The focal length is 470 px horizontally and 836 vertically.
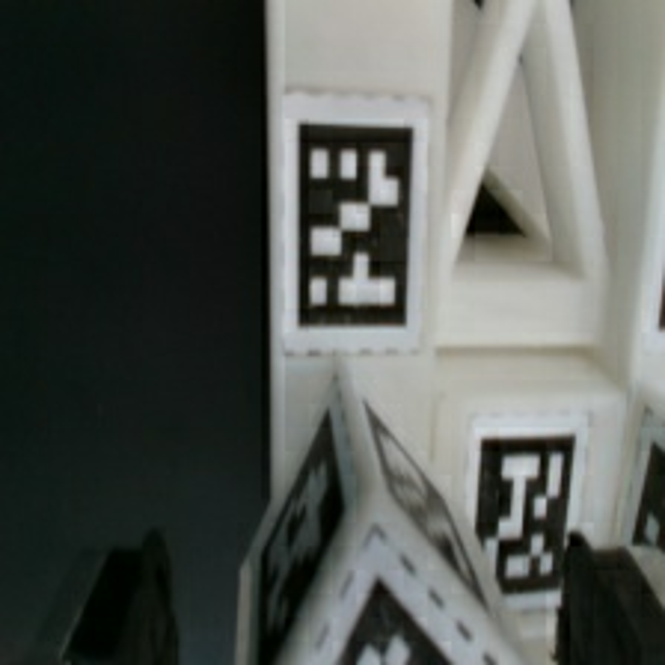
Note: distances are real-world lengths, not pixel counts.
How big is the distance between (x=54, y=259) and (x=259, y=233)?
0.073 meters

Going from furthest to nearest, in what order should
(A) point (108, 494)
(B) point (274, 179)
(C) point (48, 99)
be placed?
(A) point (108, 494)
(C) point (48, 99)
(B) point (274, 179)

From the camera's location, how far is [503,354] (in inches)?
3.84

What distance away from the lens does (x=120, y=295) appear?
17.5 centimetres

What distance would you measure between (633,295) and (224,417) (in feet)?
0.470

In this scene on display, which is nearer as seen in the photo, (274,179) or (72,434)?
(274,179)

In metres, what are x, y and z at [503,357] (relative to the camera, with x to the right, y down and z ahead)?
(0.034, 0.004, 0.097)

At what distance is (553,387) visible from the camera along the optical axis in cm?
9.3

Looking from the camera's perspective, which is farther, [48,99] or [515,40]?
[48,99]

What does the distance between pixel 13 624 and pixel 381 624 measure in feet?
0.645

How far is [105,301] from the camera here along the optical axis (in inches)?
6.88

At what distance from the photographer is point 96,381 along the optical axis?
179mm

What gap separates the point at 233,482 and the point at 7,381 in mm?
85

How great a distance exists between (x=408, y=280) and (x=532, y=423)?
31mm

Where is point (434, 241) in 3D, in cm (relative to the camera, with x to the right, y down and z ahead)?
(1.8, -0.9, 8.5)

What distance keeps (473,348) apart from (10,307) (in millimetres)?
164

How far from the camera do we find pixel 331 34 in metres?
0.075

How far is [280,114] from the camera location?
0.076 metres

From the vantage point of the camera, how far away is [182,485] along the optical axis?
0.190 metres

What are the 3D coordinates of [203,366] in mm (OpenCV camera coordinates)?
(-52, 9, 184)

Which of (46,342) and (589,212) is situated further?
(46,342)

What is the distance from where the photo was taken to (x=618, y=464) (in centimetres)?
9.5

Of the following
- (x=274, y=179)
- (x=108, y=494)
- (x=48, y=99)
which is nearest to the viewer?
(x=274, y=179)
